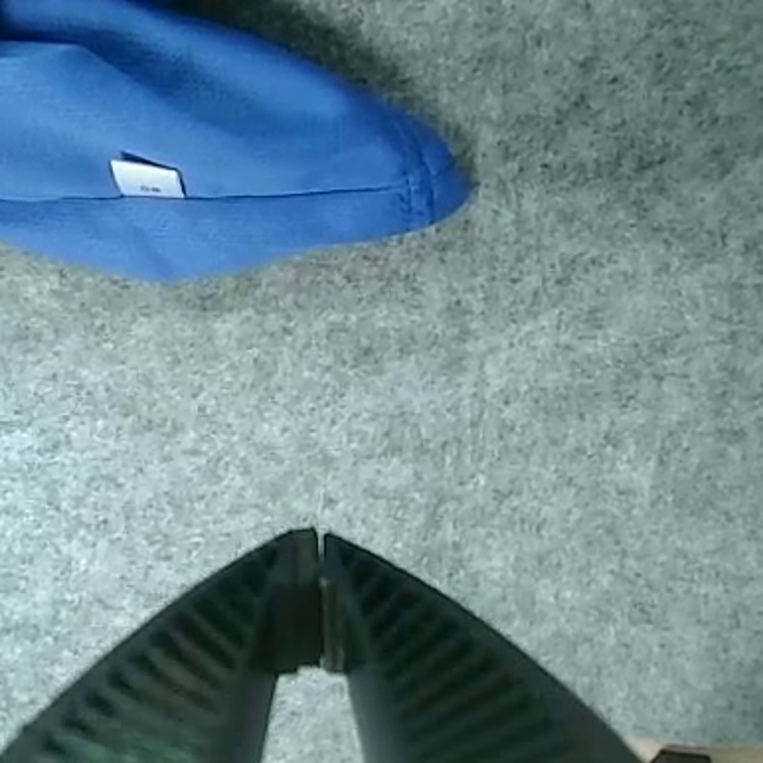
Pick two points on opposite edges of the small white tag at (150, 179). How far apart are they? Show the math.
Real size ~ 1.4 cm
Opposite edges: (112, 178), (180, 180)
Size in the image = sqrt((180 - 112)**2 + (180 - 178)**2) = 68 px
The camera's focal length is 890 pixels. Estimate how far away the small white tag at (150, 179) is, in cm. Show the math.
Distance = focal length * real size / size in the image = 890 * 1.4 / 68 = 18.3 cm
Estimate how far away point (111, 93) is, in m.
0.176
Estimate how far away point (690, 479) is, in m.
0.228
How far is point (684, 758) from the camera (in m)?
0.249
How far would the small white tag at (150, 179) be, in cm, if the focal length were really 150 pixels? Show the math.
Distance = focal length * real size / size in the image = 150 * 1.4 / 68 = 3.1 cm
